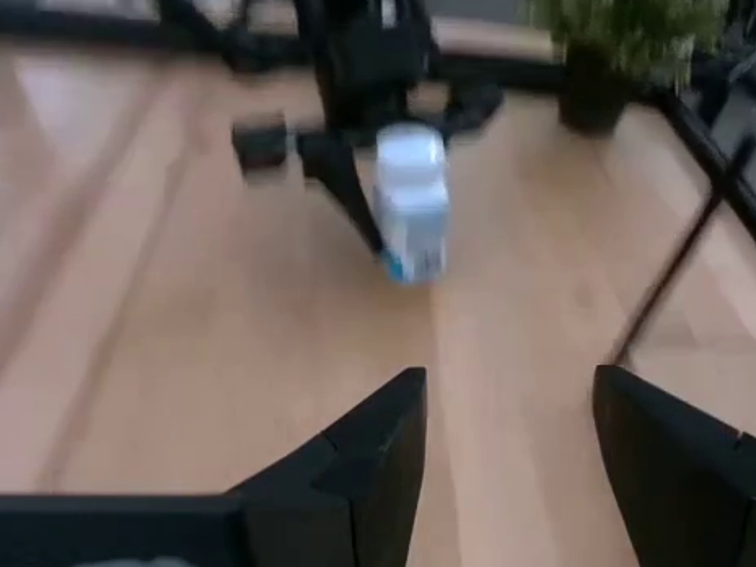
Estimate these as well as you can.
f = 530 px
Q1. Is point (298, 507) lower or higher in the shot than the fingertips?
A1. Lower

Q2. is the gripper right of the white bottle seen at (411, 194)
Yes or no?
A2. Yes

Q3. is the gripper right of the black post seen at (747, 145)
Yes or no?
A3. No

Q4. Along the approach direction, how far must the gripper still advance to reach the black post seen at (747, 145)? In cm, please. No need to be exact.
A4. 12

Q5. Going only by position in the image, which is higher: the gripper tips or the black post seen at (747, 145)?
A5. The black post seen at (747, 145)

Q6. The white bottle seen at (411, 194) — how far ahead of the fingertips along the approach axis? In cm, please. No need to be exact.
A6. 21

